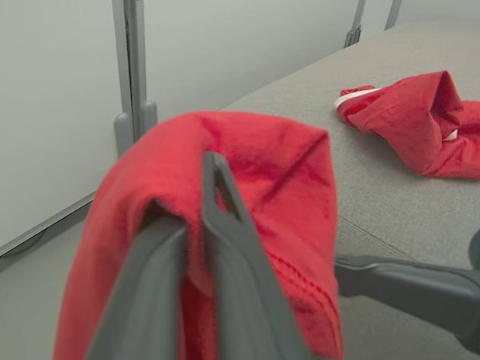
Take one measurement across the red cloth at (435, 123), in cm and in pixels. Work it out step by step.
Actual size: about 10.3 cm
Edges: (411, 167), (455, 88)
Size in the image = sqrt((455 - 411)^2 + (167 - 88)^2) = 90 px
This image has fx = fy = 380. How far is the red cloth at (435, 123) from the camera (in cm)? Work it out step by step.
Distance = focal length * actual size / size in the image = 380 * 10.3 / 90 = 43.5 cm
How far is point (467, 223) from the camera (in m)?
0.404
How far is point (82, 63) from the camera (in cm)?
70.0
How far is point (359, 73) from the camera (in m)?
0.720
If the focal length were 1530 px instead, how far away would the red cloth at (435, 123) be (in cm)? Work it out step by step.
Distance = focal length * actual size / size in the image = 1530 * 10.3 / 90 = 175.1 cm
